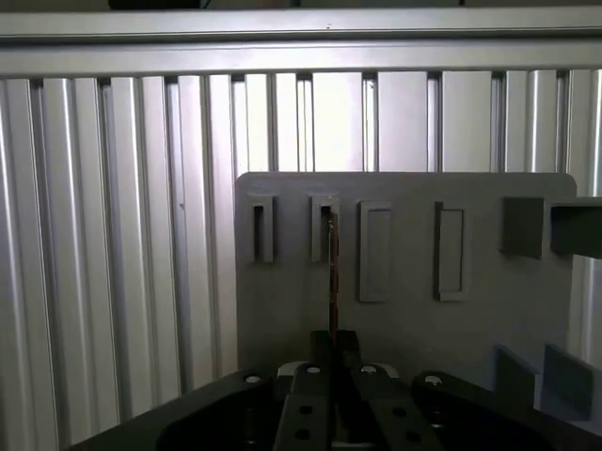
Q: Looking at this photo, what's the depth of the tray seen at x=405, y=319 (metres)? A rough figure will do.
A: 0.23
Q: Need the farther of point x=529, y=391 and point x=124, y=364 from the camera.
A: point x=124, y=364
Q: Depth of point x=188, y=245 from the viewer (metres)? A rough figure will do.
A: 0.23
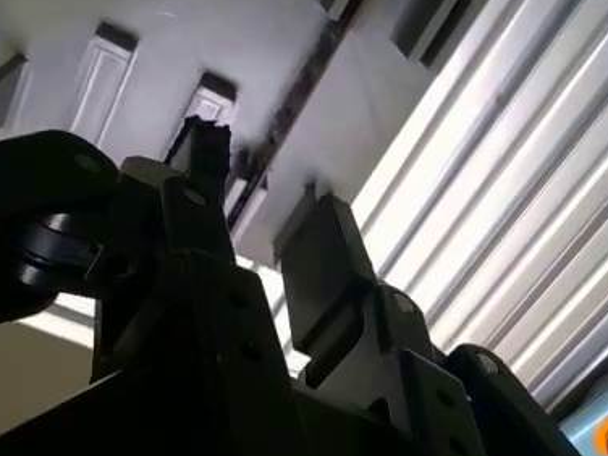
Q: Looking at this photo, what's the depth of point x=529, y=316 (metres)? A rough figure will do.
A: 0.36
Q: Need the farther of the ram seen at x=299, y=101 and point x=83, y=272 from the camera.
A: ram seen at x=299, y=101
Q: Depth of point x=59, y=233 from the viewer (metres)? A rough figure will do.
A: 0.10
